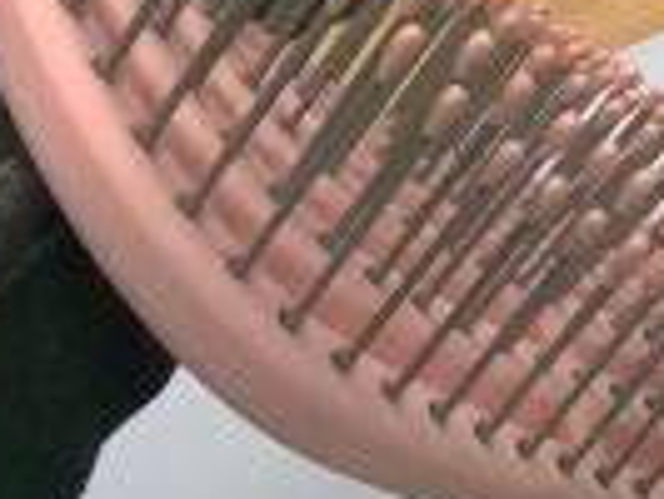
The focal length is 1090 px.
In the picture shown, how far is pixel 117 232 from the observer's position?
0.069 meters

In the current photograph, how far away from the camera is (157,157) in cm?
7.1

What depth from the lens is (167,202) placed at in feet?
0.229

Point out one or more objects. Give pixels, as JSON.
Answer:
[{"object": "pink hairbrush", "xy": [431, 242]}]

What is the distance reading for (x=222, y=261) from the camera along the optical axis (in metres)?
0.071

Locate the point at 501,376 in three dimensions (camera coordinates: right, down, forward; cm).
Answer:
(1.3, 1.0, 8.5)

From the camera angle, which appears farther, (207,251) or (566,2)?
(566,2)

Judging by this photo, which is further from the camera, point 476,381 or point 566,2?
point 566,2

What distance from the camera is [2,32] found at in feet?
0.240

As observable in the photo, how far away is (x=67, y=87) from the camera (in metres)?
0.070

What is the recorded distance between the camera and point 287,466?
0.267 metres

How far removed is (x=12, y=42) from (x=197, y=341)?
0.072 feet

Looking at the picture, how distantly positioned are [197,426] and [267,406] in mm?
214

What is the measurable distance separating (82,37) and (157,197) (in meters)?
0.012

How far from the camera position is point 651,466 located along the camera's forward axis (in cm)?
9.8

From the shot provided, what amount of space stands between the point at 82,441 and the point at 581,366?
0.124ft

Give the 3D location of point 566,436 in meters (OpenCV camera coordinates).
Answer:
(0.020, 0.016, 0.092)
